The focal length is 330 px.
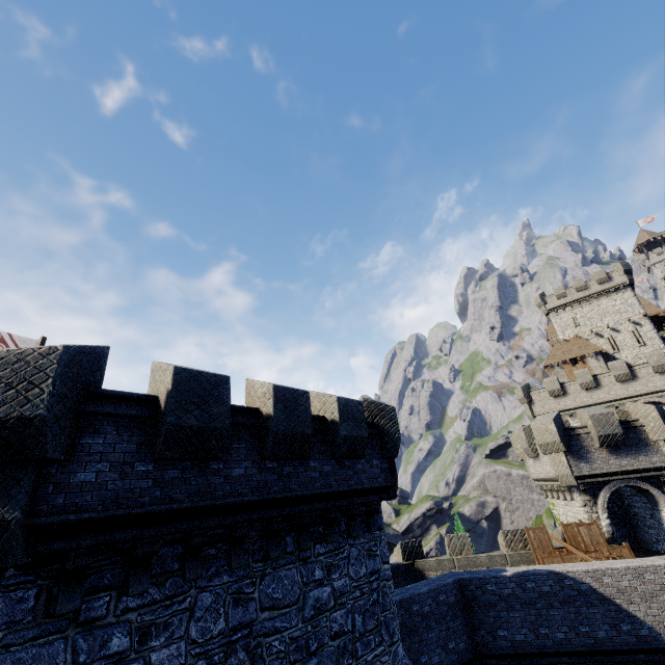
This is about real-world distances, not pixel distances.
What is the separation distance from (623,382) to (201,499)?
135 feet

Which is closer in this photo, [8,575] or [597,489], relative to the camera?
[8,575]

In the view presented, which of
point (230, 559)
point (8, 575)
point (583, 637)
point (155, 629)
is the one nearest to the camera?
point (8, 575)

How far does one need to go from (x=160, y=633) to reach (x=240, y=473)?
2892mm

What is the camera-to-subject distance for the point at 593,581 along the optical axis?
1357 cm

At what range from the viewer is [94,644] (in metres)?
5.28

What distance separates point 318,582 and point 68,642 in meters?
5.41

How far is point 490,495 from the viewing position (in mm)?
74125

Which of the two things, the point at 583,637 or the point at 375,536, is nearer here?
the point at 375,536

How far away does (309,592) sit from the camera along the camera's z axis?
834 cm

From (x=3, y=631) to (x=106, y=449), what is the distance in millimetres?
2552

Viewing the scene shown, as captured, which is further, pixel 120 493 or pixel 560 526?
pixel 560 526

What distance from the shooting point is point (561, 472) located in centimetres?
1892

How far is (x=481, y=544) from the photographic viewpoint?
230 feet

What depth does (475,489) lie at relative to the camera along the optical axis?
3086 inches

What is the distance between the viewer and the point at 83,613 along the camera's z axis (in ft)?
17.5

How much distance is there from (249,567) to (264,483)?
5.77ft

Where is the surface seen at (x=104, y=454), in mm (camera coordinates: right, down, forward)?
(-4033, 2159, 5879)

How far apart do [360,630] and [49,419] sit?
9334 mm

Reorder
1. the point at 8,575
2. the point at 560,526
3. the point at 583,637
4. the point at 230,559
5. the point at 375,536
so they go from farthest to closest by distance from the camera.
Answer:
the point at 560,526 → the point at 583,637 → the point at 375,536 → the point at 230,559 → the point at 8,575

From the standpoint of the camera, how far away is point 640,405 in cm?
1903

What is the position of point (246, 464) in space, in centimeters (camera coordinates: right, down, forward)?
(-202, 312, 783)

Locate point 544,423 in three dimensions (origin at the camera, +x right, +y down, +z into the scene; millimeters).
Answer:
(12611, 5396, 19734)
